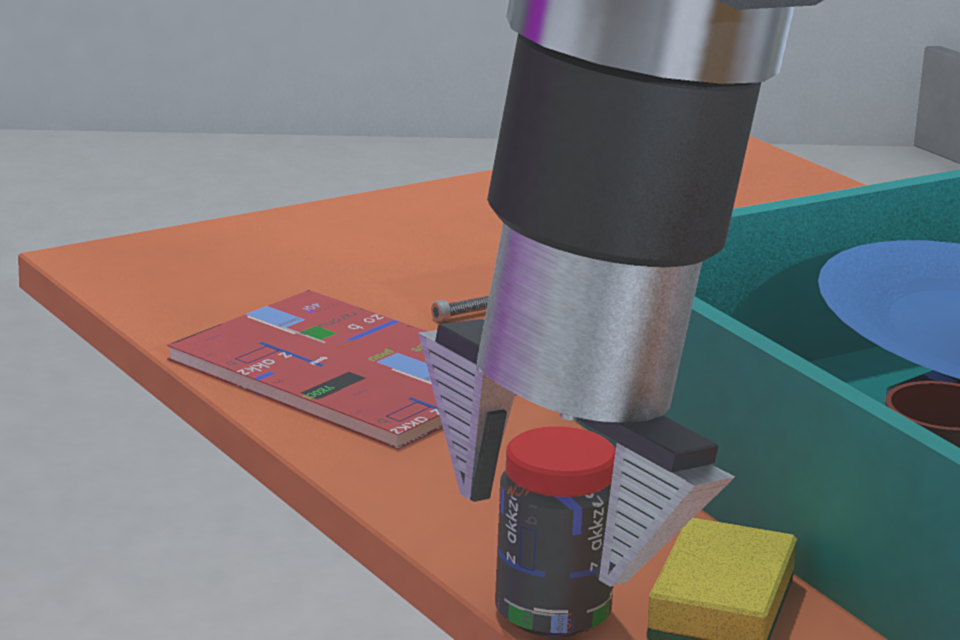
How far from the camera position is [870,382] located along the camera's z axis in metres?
1.533

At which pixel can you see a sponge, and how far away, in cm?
[721, 583], 121.3 cm

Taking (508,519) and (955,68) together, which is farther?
(955,68)

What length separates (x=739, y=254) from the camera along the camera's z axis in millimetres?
1496

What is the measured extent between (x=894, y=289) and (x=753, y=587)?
0.327 metres

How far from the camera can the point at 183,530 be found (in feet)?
9.782

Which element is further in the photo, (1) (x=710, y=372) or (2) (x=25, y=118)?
(2) (x=25, y=118)

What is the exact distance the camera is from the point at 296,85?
178.36 inches

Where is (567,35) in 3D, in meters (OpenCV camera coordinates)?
(0.022, -0.072, 0.573)

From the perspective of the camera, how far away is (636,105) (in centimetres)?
57.5

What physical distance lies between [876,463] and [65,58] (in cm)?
349.0

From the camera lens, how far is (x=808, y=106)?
4599mm

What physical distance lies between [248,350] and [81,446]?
1.734 metres

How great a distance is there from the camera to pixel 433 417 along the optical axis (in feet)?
4.716

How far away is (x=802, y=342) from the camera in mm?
1553

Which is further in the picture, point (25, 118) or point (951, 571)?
point (25, 118)

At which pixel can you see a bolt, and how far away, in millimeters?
[457,308], 1612 millimeters

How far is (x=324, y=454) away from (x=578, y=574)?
0.266 metres

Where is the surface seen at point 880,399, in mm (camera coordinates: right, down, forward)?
(265, 53, 1507)
